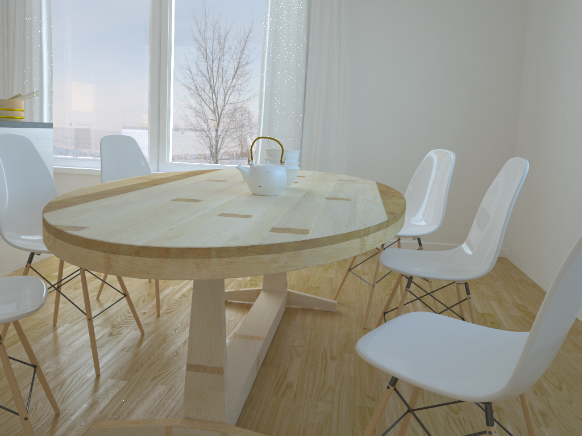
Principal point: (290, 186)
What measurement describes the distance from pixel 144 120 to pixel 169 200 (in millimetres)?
3213

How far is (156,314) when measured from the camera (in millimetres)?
2570

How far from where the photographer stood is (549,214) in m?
3.29

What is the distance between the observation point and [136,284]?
305 centimetres

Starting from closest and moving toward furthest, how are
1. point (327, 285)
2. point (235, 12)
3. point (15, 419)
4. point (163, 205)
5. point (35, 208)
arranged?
point (163, 205), point (15, 419), point (35, 208), point (327, 285), point (235, 12)

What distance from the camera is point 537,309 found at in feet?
9.57

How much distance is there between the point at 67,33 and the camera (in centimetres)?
461

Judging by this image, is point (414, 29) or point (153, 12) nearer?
point (414, 29)

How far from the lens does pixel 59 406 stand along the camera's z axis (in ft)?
5.60

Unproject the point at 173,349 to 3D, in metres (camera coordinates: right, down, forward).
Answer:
(-0.51, 0.71, 2.17)

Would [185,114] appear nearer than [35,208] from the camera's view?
No

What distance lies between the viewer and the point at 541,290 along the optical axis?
3280 mm

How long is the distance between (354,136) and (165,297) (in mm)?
2168

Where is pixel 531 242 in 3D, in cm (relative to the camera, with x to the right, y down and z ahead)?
(172, 40, 359)

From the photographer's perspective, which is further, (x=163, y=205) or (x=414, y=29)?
(x=414, y=29)

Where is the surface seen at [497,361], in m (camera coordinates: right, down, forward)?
(0.48, 0.41, 1.16)

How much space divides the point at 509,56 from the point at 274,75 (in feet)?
6.23

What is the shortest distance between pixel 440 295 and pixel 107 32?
11.9ft

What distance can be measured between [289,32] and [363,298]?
2.33 meters

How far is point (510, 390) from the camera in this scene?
0.89 meters

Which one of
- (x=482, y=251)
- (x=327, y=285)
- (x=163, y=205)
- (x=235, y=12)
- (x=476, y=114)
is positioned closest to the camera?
(x=163, y=205)

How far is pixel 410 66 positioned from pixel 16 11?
347 cm

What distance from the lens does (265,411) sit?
1729 mm
